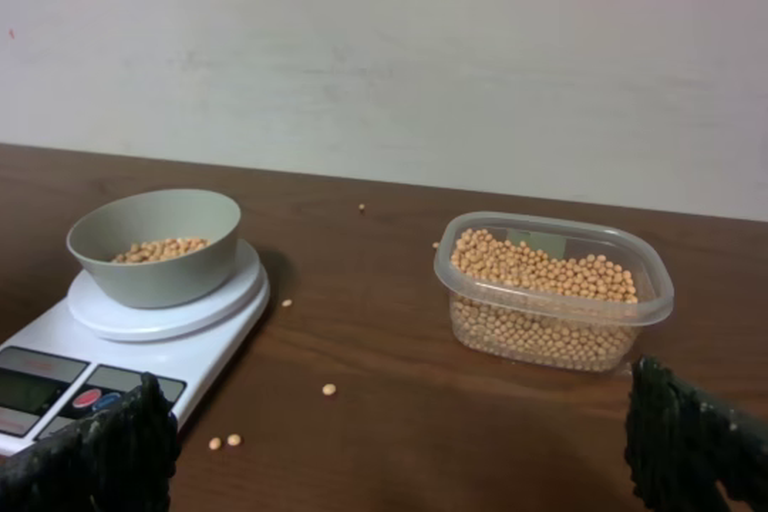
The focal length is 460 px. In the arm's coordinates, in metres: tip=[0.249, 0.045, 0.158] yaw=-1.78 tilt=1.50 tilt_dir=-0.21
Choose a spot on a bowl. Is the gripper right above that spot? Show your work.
Bowl: at (158, 245)
Where the gripper would land: below the picture
Offset right in the picture ≈ -0.188 m
Offset up in the picture ≈ 0.268 m
Picture right, in the arm's axes = (cos(yaw), sin(yaw)) = (cos(-1.78), sin(-1.78)) = (-0.208, -0.978)
Picture up, in the arm's axes = (-sin(yaw), cos(yaw)) = (0.978, -0.208)
Move = offset right × picture right + offset up × picture up = -0.188 × (-0.208, -0.978) + 0.268 × (0.978, -0.208) = (0.301, 0.128) m
Target = tip + move = (0.249, 0.045) + (0.301, 0.128) = (0.550, 0.173) m
Distance to move = √(0.301² + 0.128²) = 0.327 m
Lined up (within 0.02 m)? 0.327 ≥ 0.02, so no
